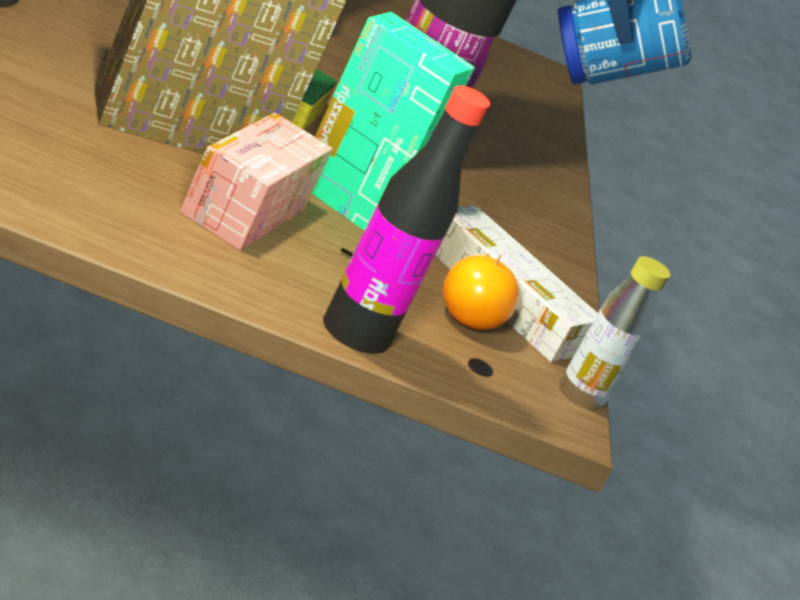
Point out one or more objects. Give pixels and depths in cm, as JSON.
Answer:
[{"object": "jar", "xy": [615, 59], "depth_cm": 197.0}, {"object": "coin", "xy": [480, 367], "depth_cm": 165.4}]

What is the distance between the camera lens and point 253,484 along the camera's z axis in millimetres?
2527

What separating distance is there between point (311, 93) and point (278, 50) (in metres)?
0.16

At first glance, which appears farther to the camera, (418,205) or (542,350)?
(542,350)

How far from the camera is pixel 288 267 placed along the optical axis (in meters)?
1.66

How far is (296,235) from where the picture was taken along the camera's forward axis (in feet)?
5.63

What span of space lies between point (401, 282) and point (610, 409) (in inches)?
61.63

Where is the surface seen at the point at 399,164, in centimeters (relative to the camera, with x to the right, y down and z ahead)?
(0.0, -12.0, 174.1)

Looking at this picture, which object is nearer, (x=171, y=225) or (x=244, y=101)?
(x=171, y=225)

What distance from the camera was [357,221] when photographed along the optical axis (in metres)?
1.78

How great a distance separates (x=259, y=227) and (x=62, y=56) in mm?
294

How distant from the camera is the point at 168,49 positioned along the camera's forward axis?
5.591 ft

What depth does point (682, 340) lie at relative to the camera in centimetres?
339.5

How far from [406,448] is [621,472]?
0.38 metres

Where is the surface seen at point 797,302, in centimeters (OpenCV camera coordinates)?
(75.7, 0.5, 373.7)

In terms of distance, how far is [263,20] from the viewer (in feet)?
5.59

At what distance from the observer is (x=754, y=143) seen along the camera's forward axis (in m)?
4.37

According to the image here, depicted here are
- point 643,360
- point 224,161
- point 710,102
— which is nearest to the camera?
point 224,161
